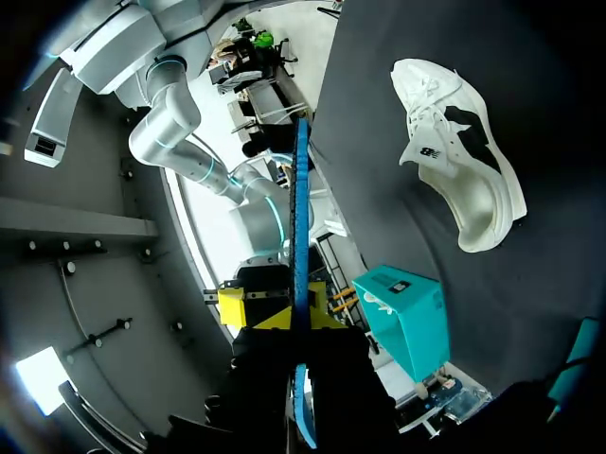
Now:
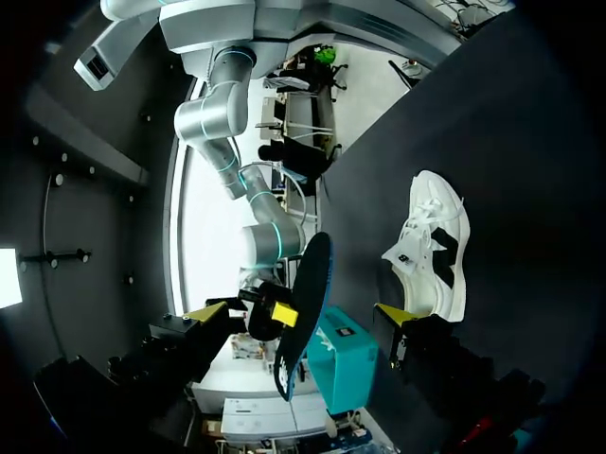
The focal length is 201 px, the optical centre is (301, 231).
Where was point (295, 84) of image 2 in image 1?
[248, 77]
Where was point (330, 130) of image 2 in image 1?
[303, 104]
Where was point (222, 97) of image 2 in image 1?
[161, 103]
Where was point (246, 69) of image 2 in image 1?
[178, 71]
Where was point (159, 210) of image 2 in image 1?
[178, 250]
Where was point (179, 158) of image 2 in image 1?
[175, 194]
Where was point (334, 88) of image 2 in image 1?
[287, 64]
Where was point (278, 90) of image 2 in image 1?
[236, 90]
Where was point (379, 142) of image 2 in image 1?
[342, 72]
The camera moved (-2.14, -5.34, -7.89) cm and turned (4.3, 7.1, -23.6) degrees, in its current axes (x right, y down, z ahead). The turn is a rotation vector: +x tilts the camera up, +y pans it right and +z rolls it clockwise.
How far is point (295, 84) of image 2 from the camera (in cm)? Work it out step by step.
In image 1: (248, 77)
Lens distortion: too large to triangulate
Estimated depth ~ 215.8 cm
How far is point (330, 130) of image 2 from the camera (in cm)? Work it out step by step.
In image 1: (303, 104)
Lens distortion: too large to triangulate
Estimated depth ~ 291.1 cm
